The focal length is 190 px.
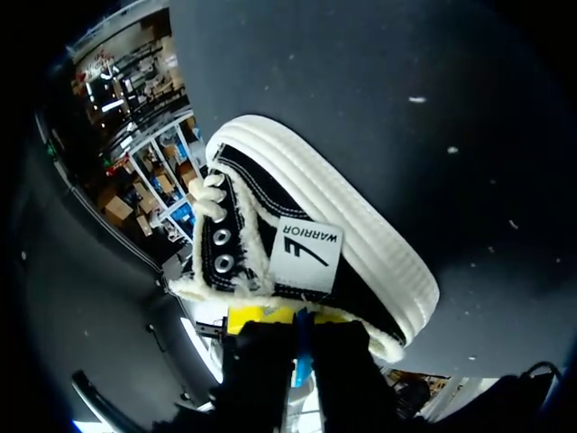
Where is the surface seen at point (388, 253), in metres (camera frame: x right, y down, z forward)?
(0.045, 0.012, 0.089)

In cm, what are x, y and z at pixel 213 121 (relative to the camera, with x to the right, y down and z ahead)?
(-14.1, -17.5, 24.4)

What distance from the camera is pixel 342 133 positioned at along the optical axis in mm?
90

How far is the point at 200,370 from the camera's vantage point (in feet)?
8.425

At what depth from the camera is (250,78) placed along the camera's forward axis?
0.111 m

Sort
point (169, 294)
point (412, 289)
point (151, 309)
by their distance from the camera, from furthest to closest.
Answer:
1. point (169, 294)
2. point (151, 309)
3. point (412, 289)

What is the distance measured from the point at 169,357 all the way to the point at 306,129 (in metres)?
4.467

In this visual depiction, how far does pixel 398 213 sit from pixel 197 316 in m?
4.491

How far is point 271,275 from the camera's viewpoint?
92 millimetres

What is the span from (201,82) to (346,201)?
0.278 m

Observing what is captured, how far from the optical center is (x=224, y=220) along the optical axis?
0.372ft

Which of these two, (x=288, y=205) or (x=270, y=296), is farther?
(x=288, y=205)

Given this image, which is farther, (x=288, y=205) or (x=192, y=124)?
(x=192, y=124)

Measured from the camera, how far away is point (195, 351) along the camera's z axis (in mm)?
2799

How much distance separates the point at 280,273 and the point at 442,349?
0.573ft

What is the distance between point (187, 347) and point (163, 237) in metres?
2.414

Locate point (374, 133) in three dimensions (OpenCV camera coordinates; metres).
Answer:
(0.034, -0.045, 0.074)

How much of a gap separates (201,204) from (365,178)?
10.8 cm

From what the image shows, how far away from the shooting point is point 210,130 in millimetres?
289

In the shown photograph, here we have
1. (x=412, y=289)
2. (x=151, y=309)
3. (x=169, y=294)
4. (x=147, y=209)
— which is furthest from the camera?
(x=169, y=294)

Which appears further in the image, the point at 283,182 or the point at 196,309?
the point at 196,309

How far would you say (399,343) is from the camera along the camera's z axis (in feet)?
0.263

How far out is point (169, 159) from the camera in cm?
210.3
